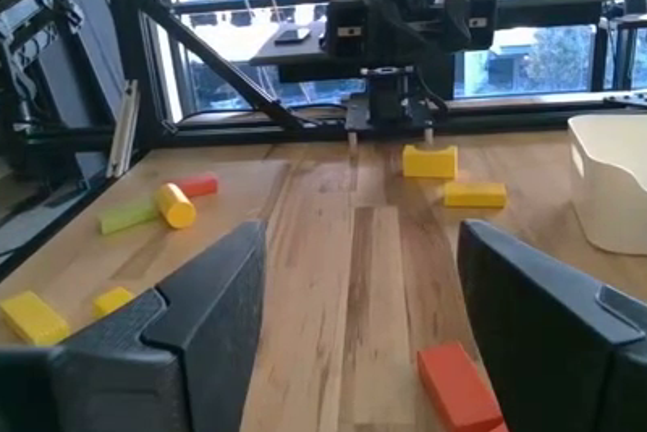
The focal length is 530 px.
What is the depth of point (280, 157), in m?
0.708
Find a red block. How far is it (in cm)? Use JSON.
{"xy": [465, 403], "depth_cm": 28.6}
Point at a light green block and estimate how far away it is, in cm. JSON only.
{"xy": [135, 214], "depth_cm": 56.1}
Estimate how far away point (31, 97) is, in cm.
82.2
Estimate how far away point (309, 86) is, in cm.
115.6
